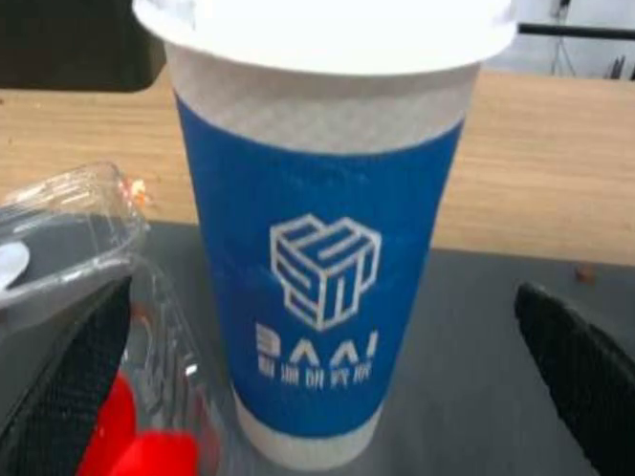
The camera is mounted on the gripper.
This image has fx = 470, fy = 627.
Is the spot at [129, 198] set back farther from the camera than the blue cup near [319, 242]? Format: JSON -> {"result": true}
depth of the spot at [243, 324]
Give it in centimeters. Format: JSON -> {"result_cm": 13}
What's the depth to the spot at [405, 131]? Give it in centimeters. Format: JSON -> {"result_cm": 9}
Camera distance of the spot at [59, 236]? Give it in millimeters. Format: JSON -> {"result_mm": 224}
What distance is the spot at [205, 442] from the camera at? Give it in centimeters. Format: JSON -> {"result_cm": 14}
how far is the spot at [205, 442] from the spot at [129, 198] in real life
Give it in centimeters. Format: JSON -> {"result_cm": 14}
